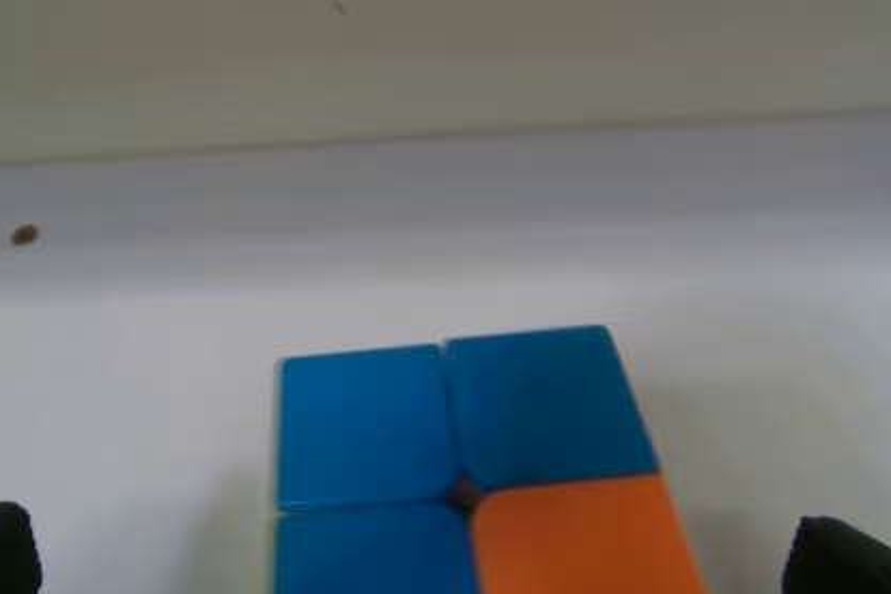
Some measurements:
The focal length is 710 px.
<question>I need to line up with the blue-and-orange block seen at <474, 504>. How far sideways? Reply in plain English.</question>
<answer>The side offset from the fingertips to the blue-and-orange block seen at <474, 504> works out to 1.3 centimetres right.</answer>
